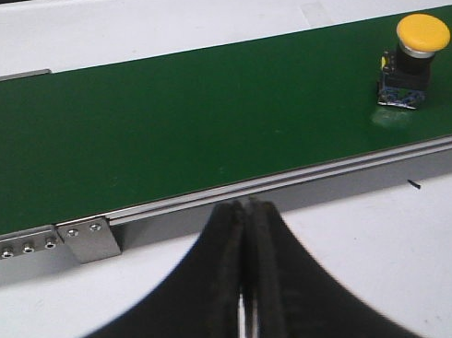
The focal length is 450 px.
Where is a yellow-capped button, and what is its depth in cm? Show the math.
Position in the image: (423, 33)
Endpoints: (398, 33), (449, 33)
Size in the image = 449 - 398 = 51 px
True size ~ 3.7 cm
Depth = focal length * true size / size in the image = 450 * 3.7 / 51 = 32.6 cm
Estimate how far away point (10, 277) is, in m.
0.366
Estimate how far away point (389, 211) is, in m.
0.409
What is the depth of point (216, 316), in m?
0.064
